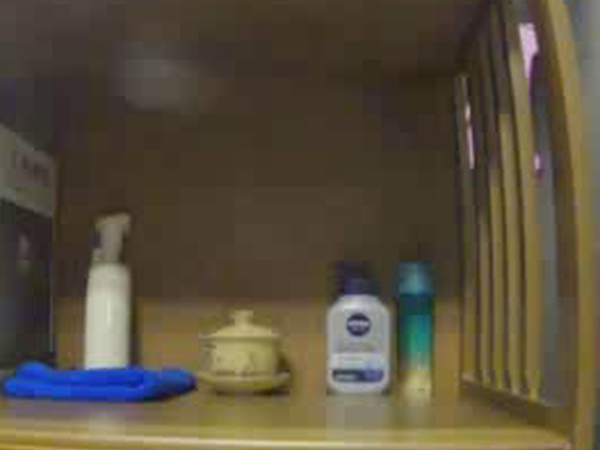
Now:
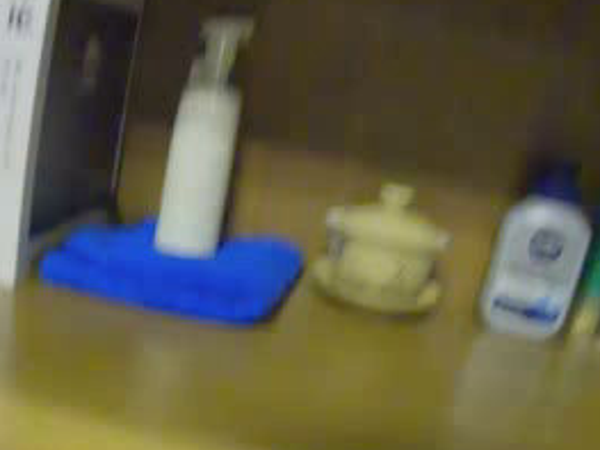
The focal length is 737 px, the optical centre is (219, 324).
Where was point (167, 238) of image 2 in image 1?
[92, 363]
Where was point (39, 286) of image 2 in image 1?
[6, 399]
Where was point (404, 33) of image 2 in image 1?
[232, 203]
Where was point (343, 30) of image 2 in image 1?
[191, 210]
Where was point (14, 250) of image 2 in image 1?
out of view
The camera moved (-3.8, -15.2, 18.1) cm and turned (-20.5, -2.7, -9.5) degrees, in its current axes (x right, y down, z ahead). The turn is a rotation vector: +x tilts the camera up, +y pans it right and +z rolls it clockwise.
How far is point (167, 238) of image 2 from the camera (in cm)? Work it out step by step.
Match in image 1: (92, 363)
Lens distortion: too large to triangulate
Estimated depth ≈ 49.6 cm
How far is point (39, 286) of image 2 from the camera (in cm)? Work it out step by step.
Match in image 1: (6, 399)
Lens distortion: too large to triangulate
Estimated depth ≈ 42.4 cm
